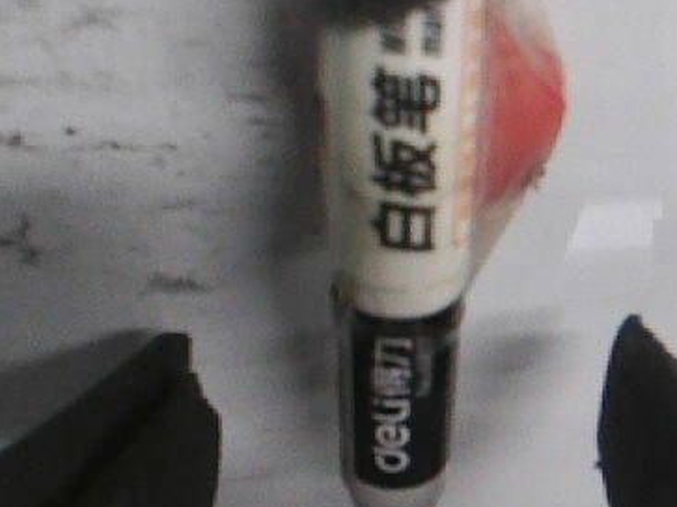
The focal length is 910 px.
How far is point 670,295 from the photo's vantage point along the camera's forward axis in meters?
0.14

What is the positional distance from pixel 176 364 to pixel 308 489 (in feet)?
0.20

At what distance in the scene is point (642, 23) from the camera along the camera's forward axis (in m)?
0.11

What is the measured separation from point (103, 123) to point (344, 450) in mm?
50

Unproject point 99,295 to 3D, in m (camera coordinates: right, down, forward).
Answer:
(-0.033, 0.006, 0.131)

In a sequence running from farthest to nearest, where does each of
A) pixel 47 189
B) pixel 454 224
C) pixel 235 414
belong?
pixel 235 414, pixel 47 189, pixel 454 224

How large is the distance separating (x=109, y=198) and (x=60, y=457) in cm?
4.2

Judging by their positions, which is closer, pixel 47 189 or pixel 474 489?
pixel 47 189

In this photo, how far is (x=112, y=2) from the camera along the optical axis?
0.343ft

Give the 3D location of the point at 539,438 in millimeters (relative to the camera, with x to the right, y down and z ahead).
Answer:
(35, 33, 161)

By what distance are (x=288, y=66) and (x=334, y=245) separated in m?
0.02

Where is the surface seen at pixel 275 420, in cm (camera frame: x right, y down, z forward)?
(-1.0, 2.7, 15.2)

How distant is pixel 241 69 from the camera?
111 mm

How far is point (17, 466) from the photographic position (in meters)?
0.09

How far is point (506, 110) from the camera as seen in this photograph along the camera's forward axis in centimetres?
10.2

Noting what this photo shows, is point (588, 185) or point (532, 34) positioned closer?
point (532, 34)

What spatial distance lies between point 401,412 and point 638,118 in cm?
5.0

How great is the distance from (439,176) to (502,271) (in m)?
0.04

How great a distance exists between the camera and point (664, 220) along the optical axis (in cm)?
13.1

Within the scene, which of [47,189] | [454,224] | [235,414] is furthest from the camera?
[235,414]

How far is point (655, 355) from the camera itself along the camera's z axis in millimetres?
106

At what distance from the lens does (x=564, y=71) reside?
107 mm
